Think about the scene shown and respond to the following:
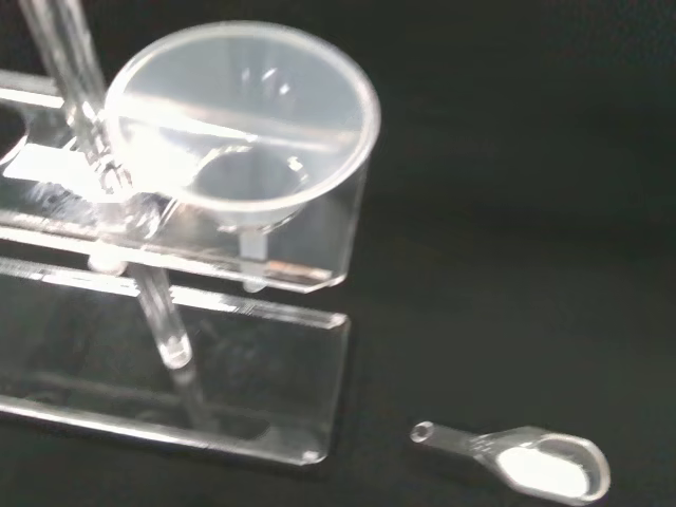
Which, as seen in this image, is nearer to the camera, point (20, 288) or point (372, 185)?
point (20, 288)

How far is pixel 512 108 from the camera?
549 millimetres

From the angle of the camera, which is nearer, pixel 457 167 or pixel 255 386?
pixel 255 386

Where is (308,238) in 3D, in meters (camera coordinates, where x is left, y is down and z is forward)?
(0.012, -0.006, 0.238)

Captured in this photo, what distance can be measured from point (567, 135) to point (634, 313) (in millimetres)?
169

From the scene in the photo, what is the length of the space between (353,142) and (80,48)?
95mm

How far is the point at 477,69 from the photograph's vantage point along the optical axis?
577mm

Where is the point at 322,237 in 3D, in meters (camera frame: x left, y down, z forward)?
(0.007, -0.006, 0.238)

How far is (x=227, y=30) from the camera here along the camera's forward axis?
25.0cm

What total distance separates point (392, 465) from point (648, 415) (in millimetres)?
159

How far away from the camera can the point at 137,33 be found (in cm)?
58.8

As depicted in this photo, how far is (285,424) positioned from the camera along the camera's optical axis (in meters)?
0.38

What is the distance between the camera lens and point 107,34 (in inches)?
23.00

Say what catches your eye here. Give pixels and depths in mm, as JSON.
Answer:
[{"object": "spoon", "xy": [528, 465], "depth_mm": 364}, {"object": "funnel", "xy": [243, 121], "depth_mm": 266}, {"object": "stand", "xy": [285, 269], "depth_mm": 231}]

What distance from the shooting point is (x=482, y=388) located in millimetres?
397

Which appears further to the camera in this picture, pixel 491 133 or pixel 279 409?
pixel 491 133

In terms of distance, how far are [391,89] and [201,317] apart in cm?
26.7

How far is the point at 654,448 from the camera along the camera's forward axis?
1.248ft
